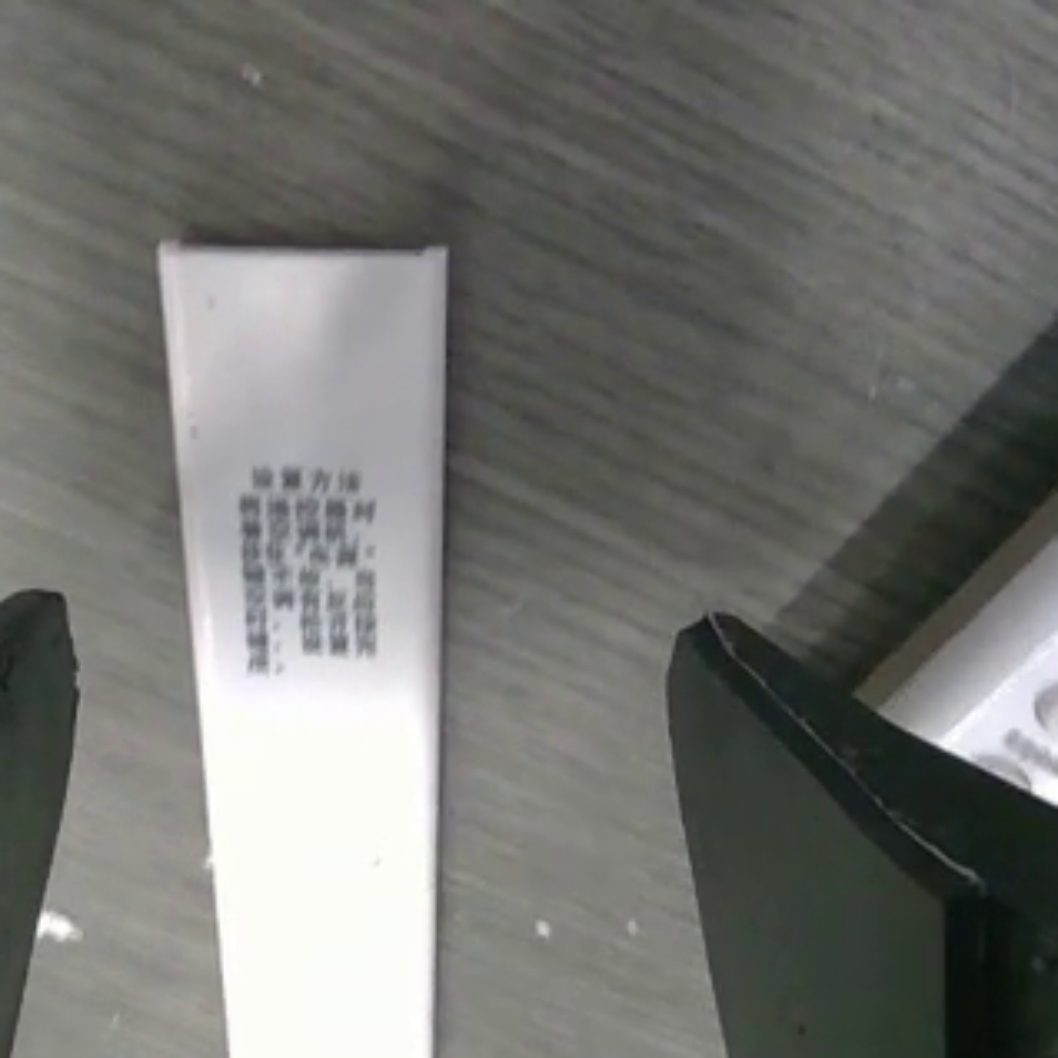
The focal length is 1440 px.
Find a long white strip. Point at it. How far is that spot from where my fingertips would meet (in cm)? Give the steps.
Where the fingertips would meet: pixel (367, 633), depth ≈ 14.9 cm
Long white strip: pixel (304, 331), depth ≈ 14.8 cm
Forward = object depth - fingertip depth = 14.8 - 14.9 = -0.1 cm
Right of the fingertips ≈ -0.6 cm
Down from the fingertips ≈ -3.1 cm
Distance = √(forward² + right² + down²) = √((-0.1)² + (-0.6)² + (-3.1)²) = 3.2 cm
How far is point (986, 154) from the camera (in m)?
0.14
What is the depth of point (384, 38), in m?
0.14
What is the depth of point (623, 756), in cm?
17.6
